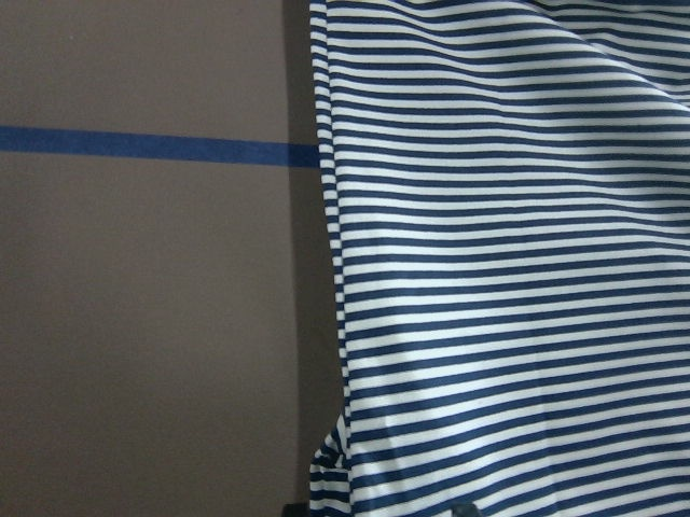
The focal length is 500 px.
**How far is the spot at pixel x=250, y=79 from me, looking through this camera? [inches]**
About 8 in.

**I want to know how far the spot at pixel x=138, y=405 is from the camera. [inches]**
About 7 in.

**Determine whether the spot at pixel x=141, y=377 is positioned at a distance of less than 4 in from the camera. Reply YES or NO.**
NO.

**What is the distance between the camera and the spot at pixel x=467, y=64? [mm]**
About 226 mm.

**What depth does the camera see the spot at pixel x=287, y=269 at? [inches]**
About 8 in.

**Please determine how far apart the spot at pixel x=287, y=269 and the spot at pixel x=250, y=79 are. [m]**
About 0.08 m.

